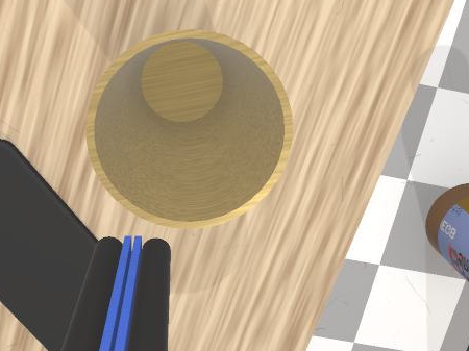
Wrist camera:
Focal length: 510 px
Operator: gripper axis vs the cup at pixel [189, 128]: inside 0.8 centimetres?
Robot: No.
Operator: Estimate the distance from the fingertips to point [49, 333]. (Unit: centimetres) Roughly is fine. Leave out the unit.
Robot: 22
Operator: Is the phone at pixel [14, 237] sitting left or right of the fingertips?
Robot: left
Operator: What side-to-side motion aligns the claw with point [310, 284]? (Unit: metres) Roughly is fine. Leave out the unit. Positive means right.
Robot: 0.09
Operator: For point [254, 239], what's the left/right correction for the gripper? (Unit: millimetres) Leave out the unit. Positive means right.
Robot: 58
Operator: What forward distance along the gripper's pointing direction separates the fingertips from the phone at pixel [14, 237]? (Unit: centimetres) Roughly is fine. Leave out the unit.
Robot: 16
